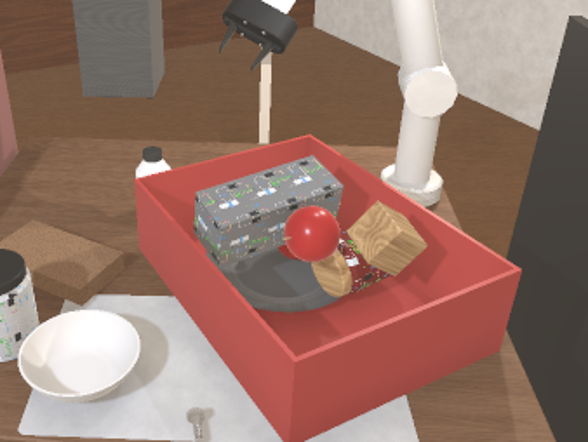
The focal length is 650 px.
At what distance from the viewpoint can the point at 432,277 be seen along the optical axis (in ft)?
2.928

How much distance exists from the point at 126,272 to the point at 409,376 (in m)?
0.406

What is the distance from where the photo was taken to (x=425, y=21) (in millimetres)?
959

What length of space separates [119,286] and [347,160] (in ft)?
1.228

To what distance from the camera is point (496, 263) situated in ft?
2.604

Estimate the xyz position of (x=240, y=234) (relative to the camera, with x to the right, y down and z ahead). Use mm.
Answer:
(-66, 16, 814)

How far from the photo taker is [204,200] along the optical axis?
2.674 feet

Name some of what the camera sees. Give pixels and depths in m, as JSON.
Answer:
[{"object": "box", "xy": [65, 261], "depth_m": 0.873}, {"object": "bowl", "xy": [79, 355], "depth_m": 0.764}]

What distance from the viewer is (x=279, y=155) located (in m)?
1.023

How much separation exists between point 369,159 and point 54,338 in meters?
0.693

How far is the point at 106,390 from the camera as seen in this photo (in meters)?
0.686

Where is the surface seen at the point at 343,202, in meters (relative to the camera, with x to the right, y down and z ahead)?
(0.073, -0.028, 1.011)

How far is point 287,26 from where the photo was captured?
1017 millimetres

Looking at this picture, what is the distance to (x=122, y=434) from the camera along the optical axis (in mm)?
683
